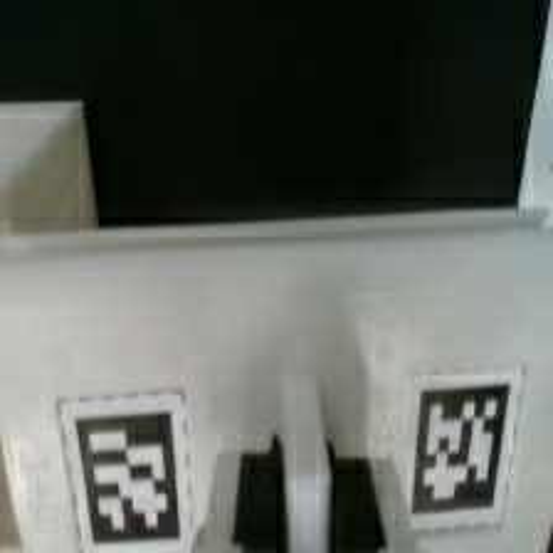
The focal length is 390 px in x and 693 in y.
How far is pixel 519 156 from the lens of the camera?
5.53 inches

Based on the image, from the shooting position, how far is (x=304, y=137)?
134mm

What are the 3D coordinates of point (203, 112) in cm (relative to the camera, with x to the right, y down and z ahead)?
(-2.6, -3.0, 13.0)

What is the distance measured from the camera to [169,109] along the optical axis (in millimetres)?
129

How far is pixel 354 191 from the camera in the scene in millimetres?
141

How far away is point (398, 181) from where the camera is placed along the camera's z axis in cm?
14.1

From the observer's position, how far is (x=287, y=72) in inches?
5.06

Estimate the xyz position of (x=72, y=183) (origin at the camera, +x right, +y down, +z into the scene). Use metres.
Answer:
(-0.069, -0.017, 0.131)

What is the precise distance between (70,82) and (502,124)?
145mm

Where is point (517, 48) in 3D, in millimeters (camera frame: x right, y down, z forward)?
(79, -42, 131)

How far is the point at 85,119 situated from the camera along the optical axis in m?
0.128

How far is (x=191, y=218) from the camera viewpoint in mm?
140

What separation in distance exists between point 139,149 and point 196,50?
0.027 m

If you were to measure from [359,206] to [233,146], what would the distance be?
47mm

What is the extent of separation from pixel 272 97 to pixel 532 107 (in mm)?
90

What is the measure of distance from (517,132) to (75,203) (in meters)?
0.154

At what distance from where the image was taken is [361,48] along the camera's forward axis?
0.128 metres

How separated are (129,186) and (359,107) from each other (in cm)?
8.0
